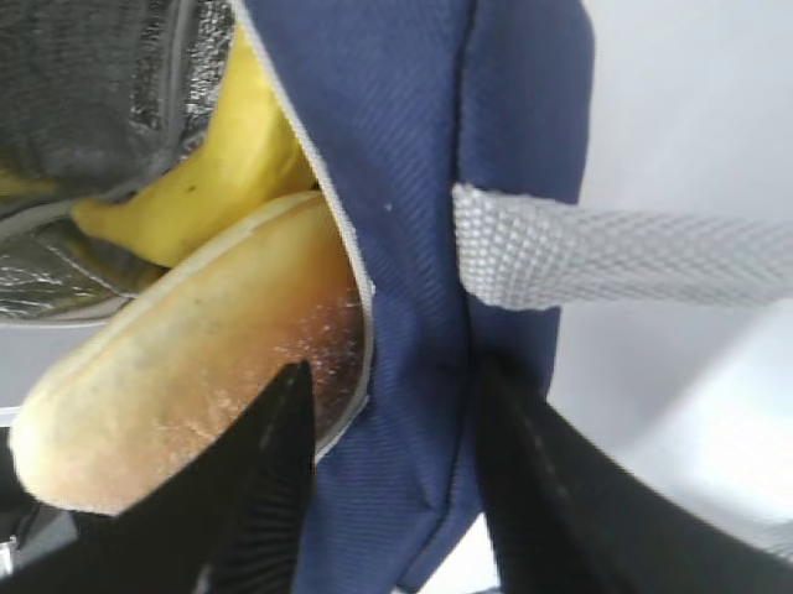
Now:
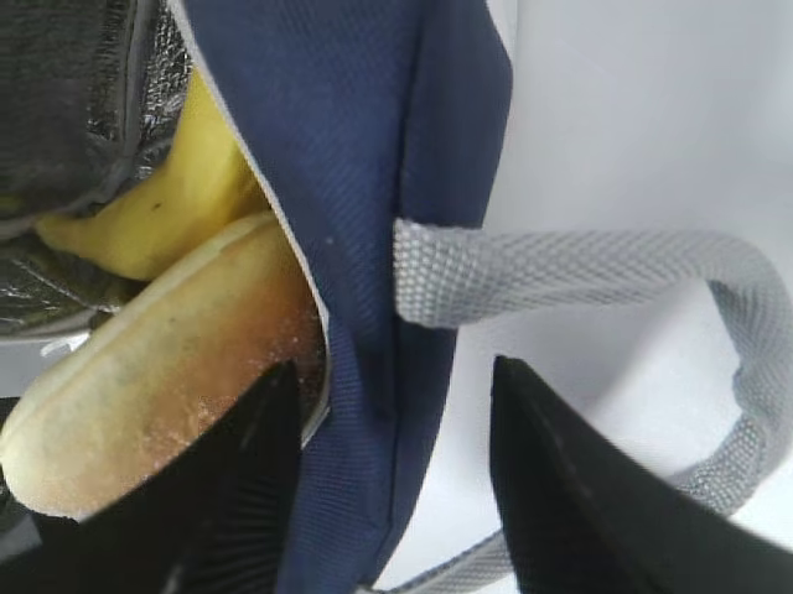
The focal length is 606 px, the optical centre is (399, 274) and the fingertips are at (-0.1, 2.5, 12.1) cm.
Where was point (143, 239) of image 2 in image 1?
[176, 223]
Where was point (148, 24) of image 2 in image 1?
[192, 10]
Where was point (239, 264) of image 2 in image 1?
[272, 245]
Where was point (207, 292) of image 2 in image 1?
[236, 273]
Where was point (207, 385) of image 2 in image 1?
[230, 372]
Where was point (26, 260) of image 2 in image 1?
[60, 246]
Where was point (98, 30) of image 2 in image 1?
[142, 15]
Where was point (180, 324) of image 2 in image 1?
[205, 306]
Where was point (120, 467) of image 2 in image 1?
[134, 457]
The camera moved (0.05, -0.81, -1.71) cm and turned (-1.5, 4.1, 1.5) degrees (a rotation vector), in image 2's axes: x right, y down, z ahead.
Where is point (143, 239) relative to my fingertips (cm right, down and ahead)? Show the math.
In image 1: (176, 223)
Lens distortion: small
Corrected for the turn = (176, 223) rotated by (1.5, -4.1, -1.5) degrees = (123, 212)
Shift in y = 212 − 239 = -27 px
Pixels from centre = 212 − 274 = -62 px
Depth = (focal length × move down − pixels from centre × move ahead) ÷ shift = (606 × (-0.81) − (-62) × (-1.71)) ÷ (-27) = (-490.86 − 106.02) ÷ (-27) = -596.88 ÷ (-27) = 22.1 cm
Right of the camera = (x − centre x) × depth ÷ focal length = (143 − 399) × 22.1 ÷ 606 = -9.3 cm
Down from the camera = (y − centre y) × depth ÷ focal length = (239 − 274) × 22.1 ÷ 606 = -1.3 cm
From the fingertips = (right, down, depth) − fingertips = (-9.3, -1.3, 22.1) − (-0.1, 2.5, 12.1) = (-9.2, -3.8, 10.0) cm
Between the fingers? no
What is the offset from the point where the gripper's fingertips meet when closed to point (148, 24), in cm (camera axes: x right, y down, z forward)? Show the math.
In image 1: (192, 10)
Lens distortion: small
Corrected for the turn = (192, 10) rotated by (1.5, -4.1, -1.5) degrees = (132, -11)
Shift in y = -11 − 24 = -35 px
Pixels from centre = -11 − 274 = -285 px
Depth = (focal length × move down − pixels from centre × move ahead) ÷ shift = (606 × (-0.81) − (-285) × (-1.71)) ÷ (-35) = (-490.86 − 487.35) ÷ (-35) = -978.21 ÷ (-35) = 27.9 cm
Right of the camera ≈ -11.4 cm
Down from the camera ≈ -11.4 cm
From the fingertips = (right, down, depth) − fingertips = (-11.4, -11.4, 27.9) − (-0.1, 2.5, 12.1) = (-11.3, -13.9, 15.8) cm
Between the fingers? no
